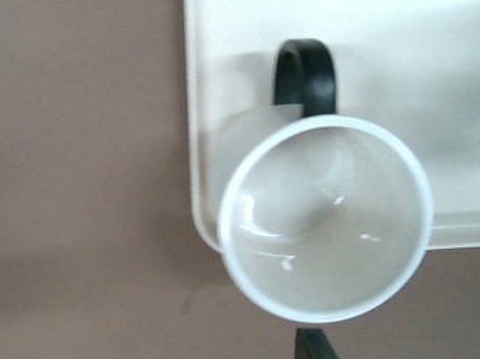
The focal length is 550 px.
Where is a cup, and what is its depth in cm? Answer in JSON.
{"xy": [326, 218], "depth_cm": 33.0}
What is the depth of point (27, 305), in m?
0.336
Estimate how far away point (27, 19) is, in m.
0.301
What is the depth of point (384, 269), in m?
0.258
